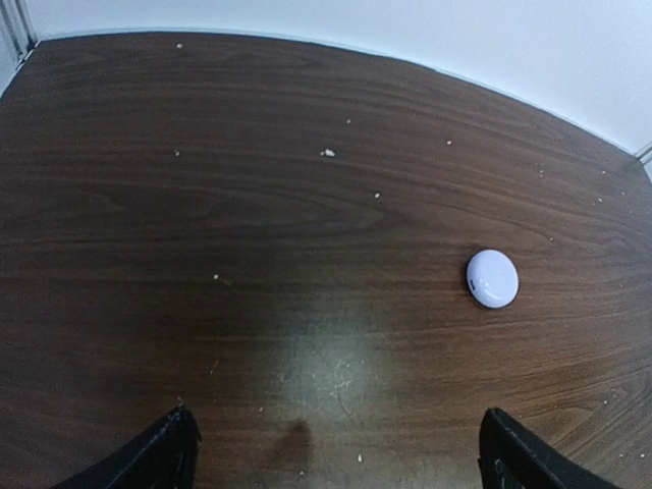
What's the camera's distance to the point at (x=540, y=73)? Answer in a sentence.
The camera is 40.6 cm from the point at (x=540, y=73).

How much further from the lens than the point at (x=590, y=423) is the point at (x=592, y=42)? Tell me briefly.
Estimated 9.1 cm.

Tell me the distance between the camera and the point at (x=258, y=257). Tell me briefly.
About 23.2 cm from the camera.

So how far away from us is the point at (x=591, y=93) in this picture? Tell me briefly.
Roughly 42.7 cm.

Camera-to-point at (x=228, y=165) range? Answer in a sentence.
The camera is 25.5 cm from the point at (x=228, y=165).

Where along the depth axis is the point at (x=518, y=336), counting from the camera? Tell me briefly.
26.3 cm from the camera.

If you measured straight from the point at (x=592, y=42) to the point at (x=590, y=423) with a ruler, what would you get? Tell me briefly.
Estimated: 50.7 cm.

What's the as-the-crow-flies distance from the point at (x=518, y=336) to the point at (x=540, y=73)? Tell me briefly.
Roughly 40.3 cm in a straight line.

